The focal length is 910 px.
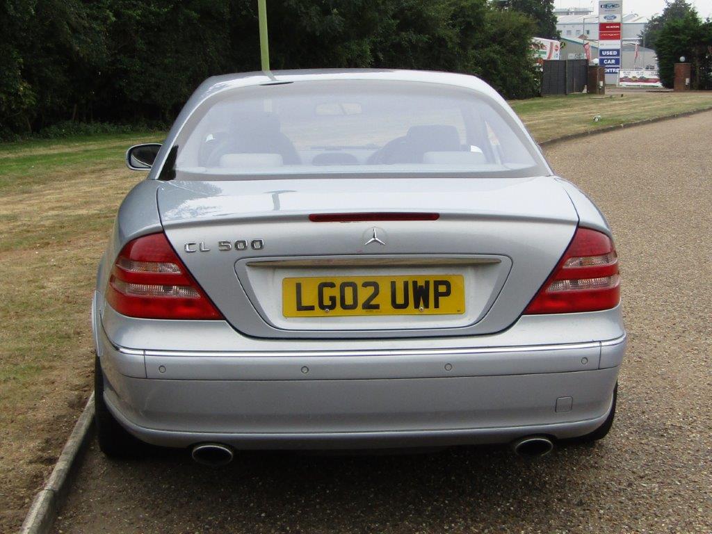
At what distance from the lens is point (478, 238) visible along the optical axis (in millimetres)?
2781

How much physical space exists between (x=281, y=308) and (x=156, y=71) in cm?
2998

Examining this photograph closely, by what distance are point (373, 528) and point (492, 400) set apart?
680mm

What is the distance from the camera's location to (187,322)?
279 centimetres

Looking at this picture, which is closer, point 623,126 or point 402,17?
point 623,126

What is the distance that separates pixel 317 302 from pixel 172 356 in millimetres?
466

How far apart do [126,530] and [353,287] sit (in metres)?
1.18

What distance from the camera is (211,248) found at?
2766 mm

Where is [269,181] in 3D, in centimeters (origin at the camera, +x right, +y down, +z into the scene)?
(-30, -30, 319)

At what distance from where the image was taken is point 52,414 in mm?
4082

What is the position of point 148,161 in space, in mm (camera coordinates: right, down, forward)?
(-1119, -568, 4883)

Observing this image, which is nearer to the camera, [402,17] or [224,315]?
[224,315]

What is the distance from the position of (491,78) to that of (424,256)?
177 ft

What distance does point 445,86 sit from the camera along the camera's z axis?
4.04m

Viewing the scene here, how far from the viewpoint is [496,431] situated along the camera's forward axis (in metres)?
2.83

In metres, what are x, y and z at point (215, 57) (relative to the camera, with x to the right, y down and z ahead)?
(-5.17, -7.70, 33.25)

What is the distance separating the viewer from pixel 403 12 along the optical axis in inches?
1849

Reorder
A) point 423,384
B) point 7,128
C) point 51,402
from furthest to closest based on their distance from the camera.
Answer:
point 7,128, point 51,402, point 423,384

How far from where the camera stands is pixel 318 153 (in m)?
3.62

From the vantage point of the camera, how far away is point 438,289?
2.79 metres

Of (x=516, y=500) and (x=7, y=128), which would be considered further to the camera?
(x=7, y=128)

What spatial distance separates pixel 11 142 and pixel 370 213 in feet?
81.5

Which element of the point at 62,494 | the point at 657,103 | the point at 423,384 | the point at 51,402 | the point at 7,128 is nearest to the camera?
the point at 423,384
